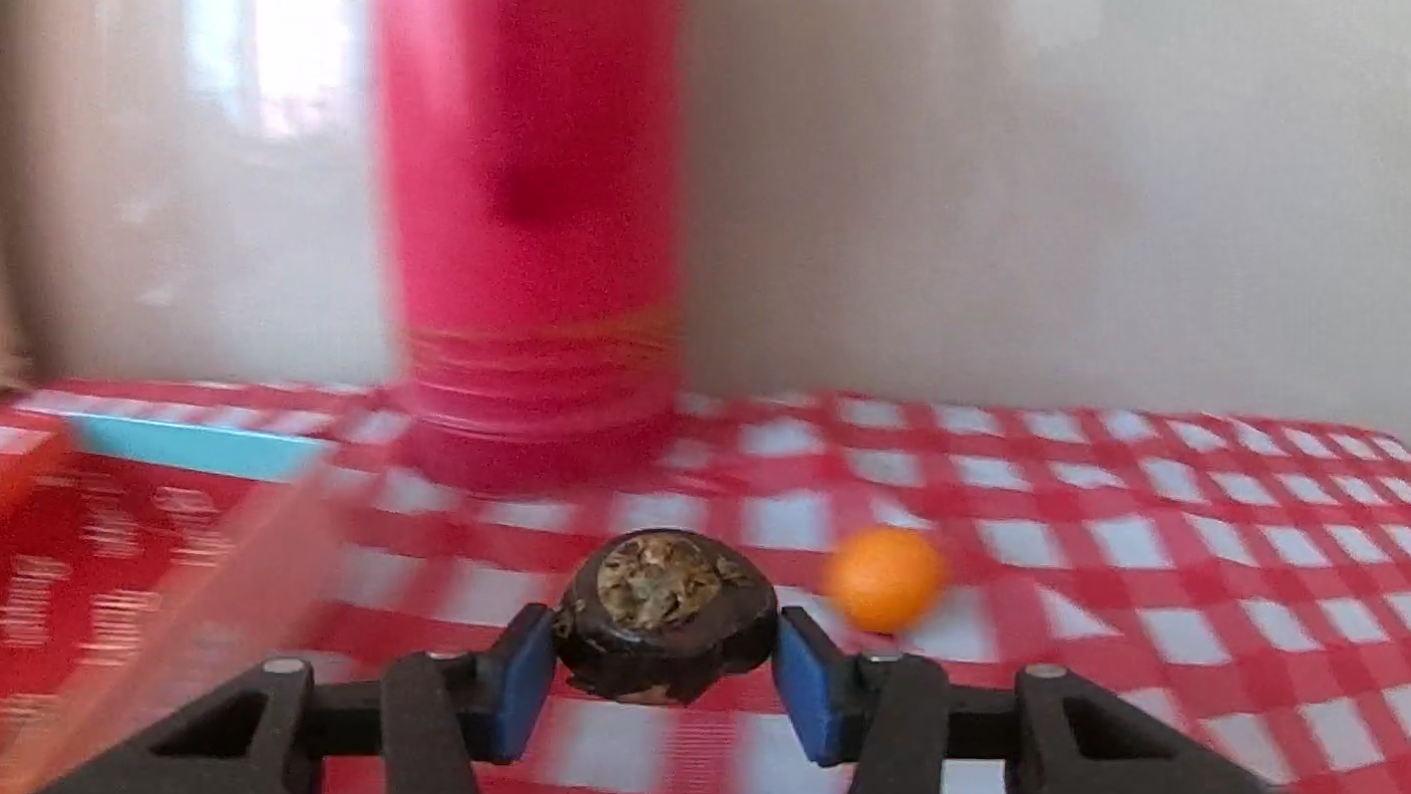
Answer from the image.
> If a gripper meant to grasp the rightmost of the tall red thermos or the orange seen at (886, 578) in the image slipped onto the other one, which did it end up grasping? Answer in JSON.
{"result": "the tall red thermos"}
> Would pushing the tall red thermos to the left, as seen from the camera, move it toward the orange seen at (886, 578)? Answer in JSON.
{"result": "no"}
> Printing this photo line by line beginning at the top, would the tall red thermos start printing earlier than the orange seen at (886, 578)? Answer in JSON.
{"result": "yes"}
> Sweeping upward from the bottom border of the picture, would the tall red thermos be reached before the orange seen at (886, 578)? Answer in JSON.
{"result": "no"}
